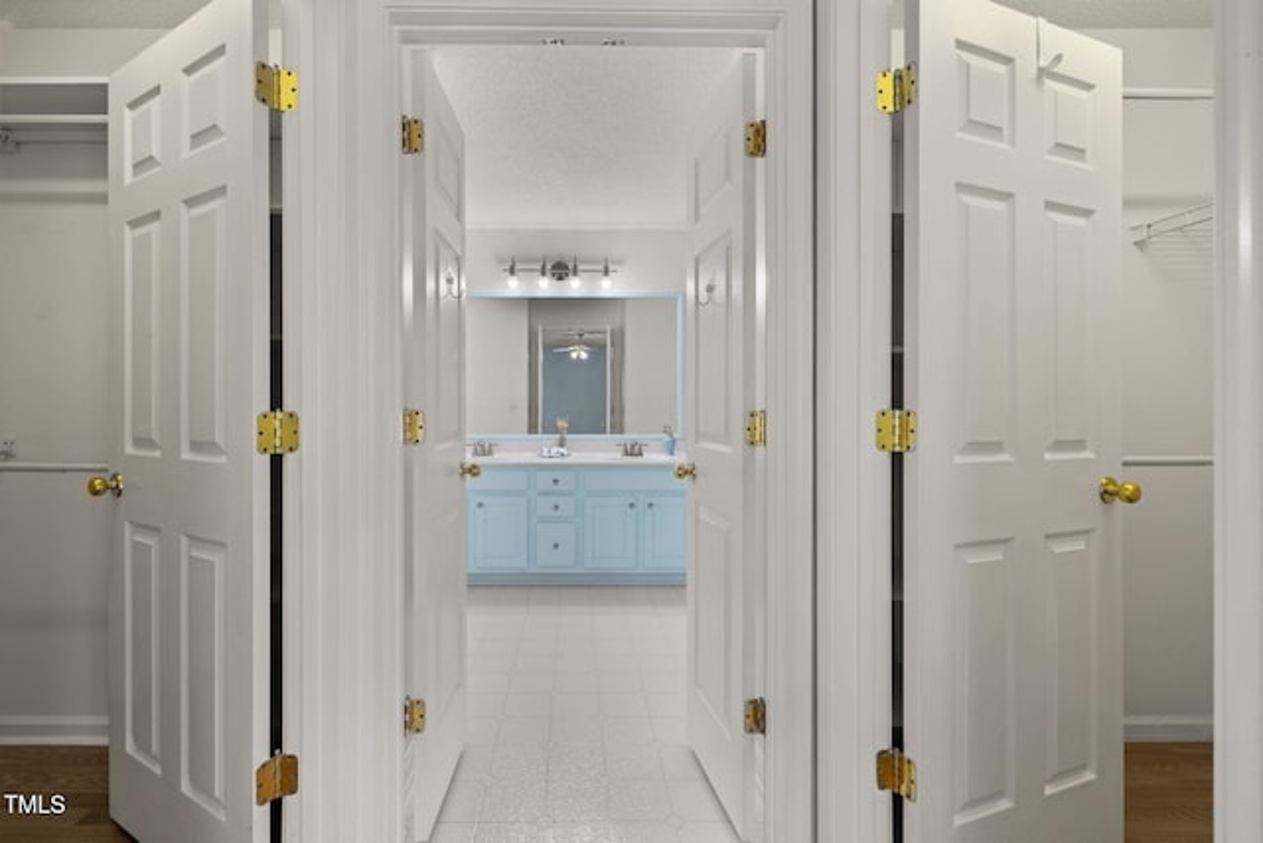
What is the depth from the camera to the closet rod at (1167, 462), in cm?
243.9
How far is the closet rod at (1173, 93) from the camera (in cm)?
199.0
